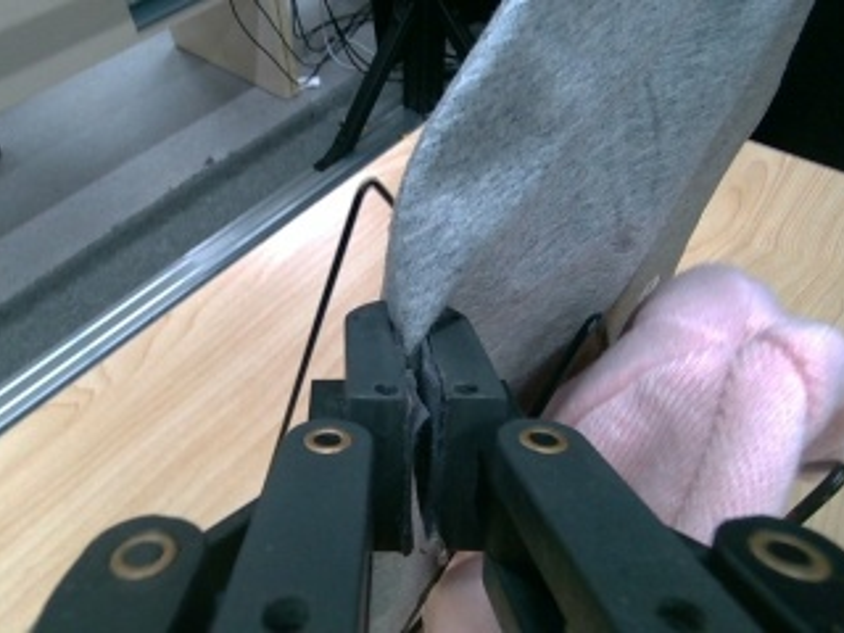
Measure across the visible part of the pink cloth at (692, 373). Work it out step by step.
Actual size: about 5.6 cm
Edges: (637, 319), (796, 474)
Apparent size = sqrt((796 - 637)^2 + (474 - 319)^2) = 222 px
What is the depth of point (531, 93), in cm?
9.5
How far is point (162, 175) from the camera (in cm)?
145.1
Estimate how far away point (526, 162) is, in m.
0.101
